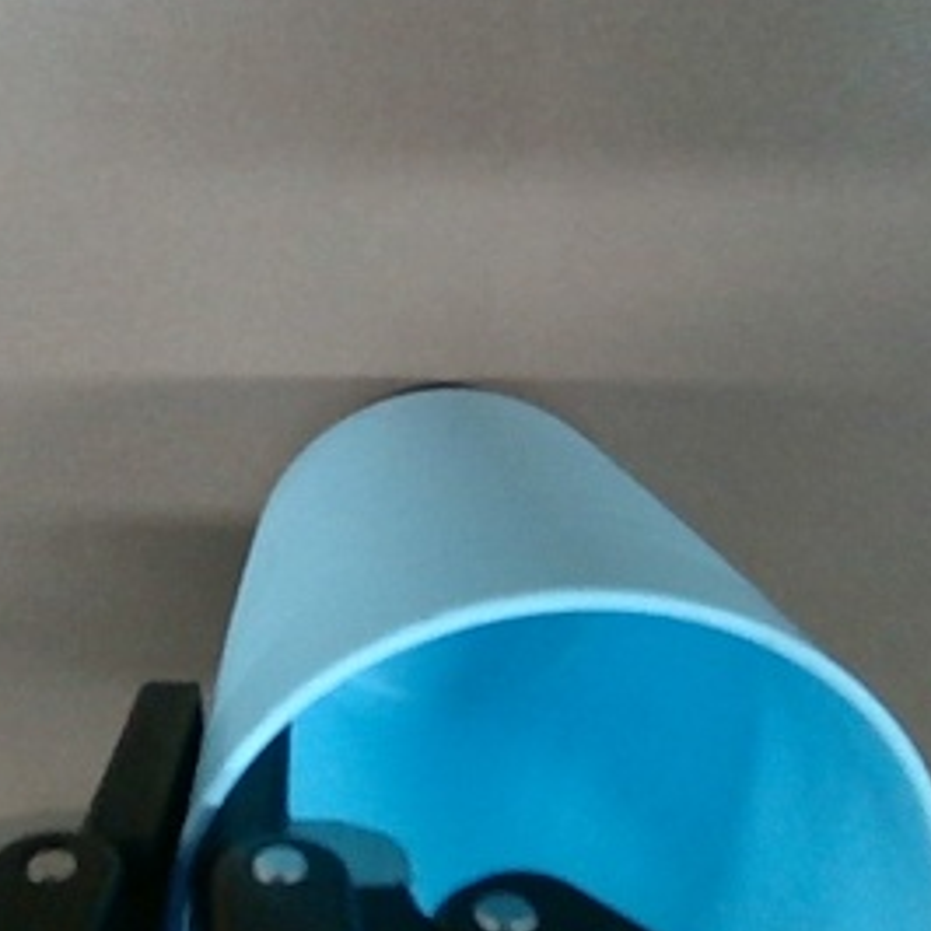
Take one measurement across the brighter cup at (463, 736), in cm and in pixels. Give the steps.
True size ≈ 6.6 cm
Endpoints: (204, 745), (896, 721)
Apparent size = √((896 − 204)² + (745 − 721)²) = 692 px
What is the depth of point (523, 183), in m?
0.19
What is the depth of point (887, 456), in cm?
20.1
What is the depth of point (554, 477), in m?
0.16
